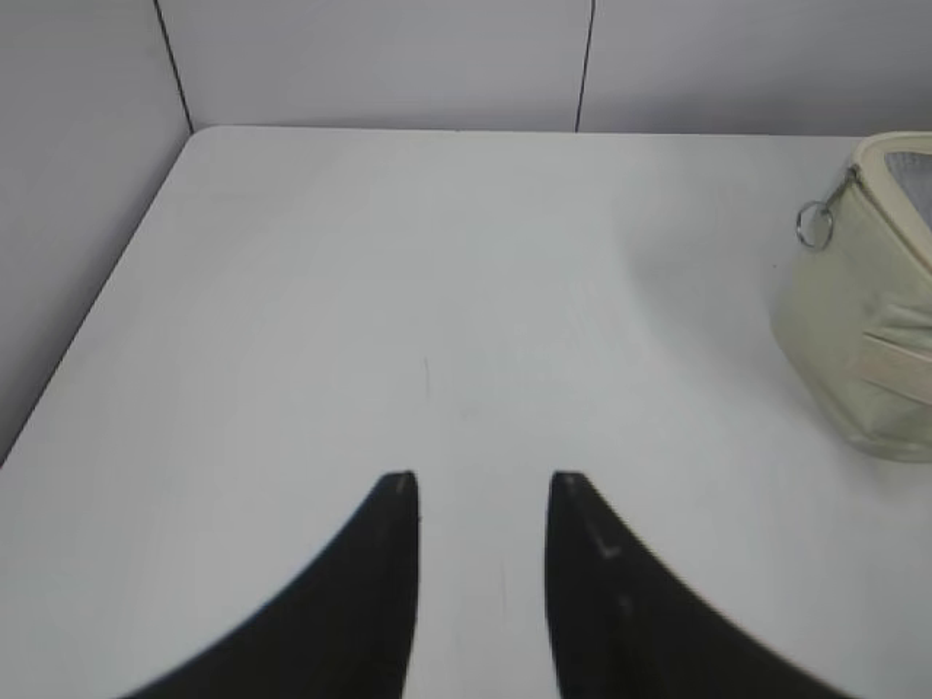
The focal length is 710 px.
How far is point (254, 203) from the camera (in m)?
0.560
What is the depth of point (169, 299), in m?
0.481
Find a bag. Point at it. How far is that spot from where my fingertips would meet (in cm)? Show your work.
Where the fingertips would meet: pixel (482, 537), depth ~ 12.0 cm
Bag: pixel (859, 305), depth ~ 38.8 cm
Ahead = object depth - fingertip depth = 38.8 - 12.0 = 26.8 cm
Right of the fingertips ~ 20.9 cm
Down from the fingertips ~ -4.6 cm
Straight-line distance = sqrt(ahead**2 + right**2 + down**2) = sqrt(26.8**2 + 20.9**2 + (-4.6)**2) = 34.3 cm
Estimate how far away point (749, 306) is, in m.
0.488
